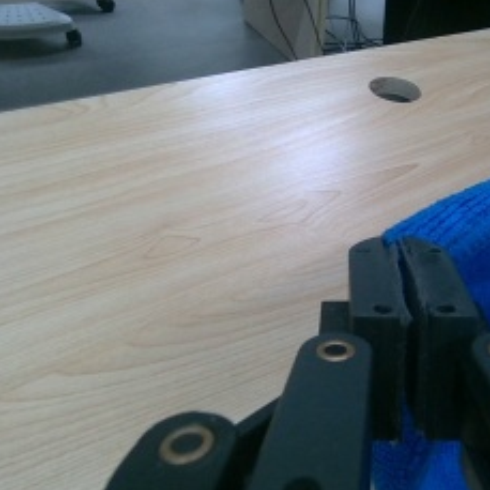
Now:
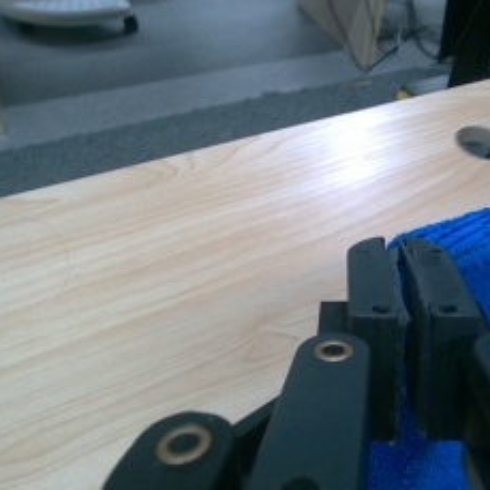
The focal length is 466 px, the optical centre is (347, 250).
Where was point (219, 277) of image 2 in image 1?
[123, 193]
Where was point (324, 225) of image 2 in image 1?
[234, 152]
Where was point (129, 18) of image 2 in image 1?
[71, 32]
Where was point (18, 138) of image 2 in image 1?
out of view
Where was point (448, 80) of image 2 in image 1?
hidden
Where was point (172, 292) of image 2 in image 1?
[73, 205]
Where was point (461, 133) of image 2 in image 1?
[376, 83]
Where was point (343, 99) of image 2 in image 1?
hidden
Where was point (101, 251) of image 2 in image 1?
[1, 173]
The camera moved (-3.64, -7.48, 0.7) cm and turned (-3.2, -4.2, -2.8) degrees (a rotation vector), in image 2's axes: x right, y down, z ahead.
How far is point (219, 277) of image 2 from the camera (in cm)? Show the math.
Same point in image 1: (123, 193)
Lens distortion: small
Corrected for the turn = (123, 193) rotated by (3.2, 4.2, 2.8) degrees = (165, 159)
Shift in y = 159 − 277 = -118 px
Pixels from centre = 159 − 250 = -91 px
Depth = (focal length × move down − pixels from centre × move ahead) / shift = (466 × (-7.48) − (-91) × 0.7) / (-118) = (-3485.68 − (-63.7)) / (-118) = -3421.98 / (-118) = 29.0 cm
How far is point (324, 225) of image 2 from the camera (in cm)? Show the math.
Same point in image 1: (234, 152)
Lens distortion: small
Corrected for the turn = (234, 152) rotated by (3.2, 4.2, 2.8) degrees = (274, 122)
Shift in y = 122 − 225 = -103 px
Pixels from centre = 122 − 250 = -128 px
Depth = (focal length × move down − pixels from centre × move ahead) / shift = (466 × (-7.48) − (-128) × 0.7) / (-103) = (-3485.68 − (-89.6)) / (-103) = -3396.08 / (-103) = 33.0 cm
